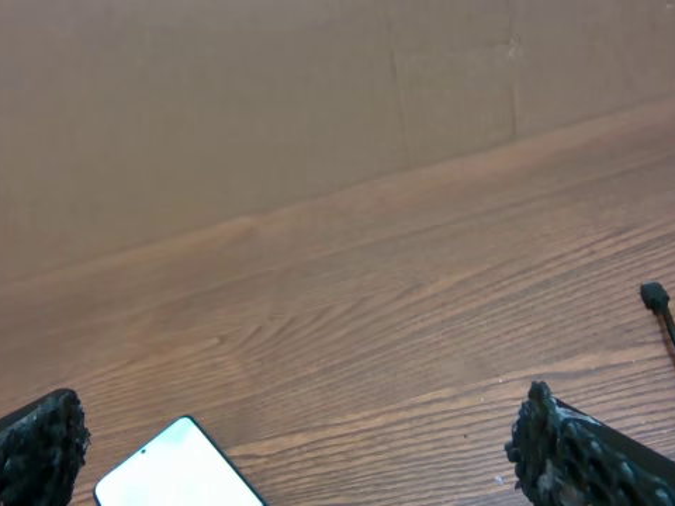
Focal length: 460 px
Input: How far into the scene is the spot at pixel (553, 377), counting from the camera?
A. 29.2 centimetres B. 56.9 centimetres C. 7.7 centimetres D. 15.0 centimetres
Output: A
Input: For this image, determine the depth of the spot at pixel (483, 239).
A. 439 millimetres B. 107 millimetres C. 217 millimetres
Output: A
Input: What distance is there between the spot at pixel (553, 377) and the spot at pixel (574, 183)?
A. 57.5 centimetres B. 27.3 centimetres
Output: B
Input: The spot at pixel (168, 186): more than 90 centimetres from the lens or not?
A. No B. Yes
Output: A
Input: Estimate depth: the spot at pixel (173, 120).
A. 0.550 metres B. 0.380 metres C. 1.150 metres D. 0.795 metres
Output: A
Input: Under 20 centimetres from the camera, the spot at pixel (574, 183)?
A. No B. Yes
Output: A
